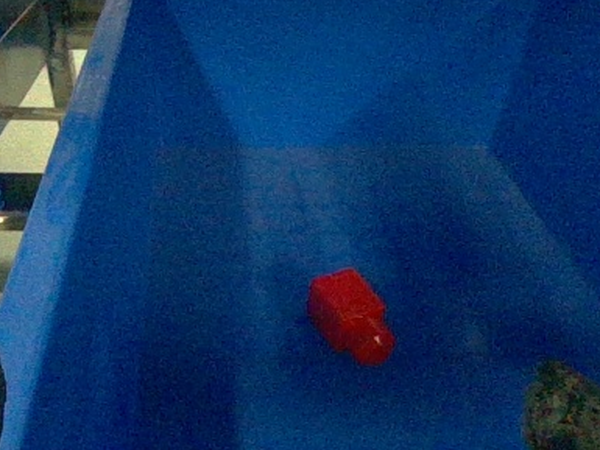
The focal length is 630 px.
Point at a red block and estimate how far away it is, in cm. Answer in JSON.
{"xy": [349, 315], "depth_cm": 36.8}
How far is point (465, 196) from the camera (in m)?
0.53
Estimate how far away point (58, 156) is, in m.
0.26
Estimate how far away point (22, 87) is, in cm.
81.2
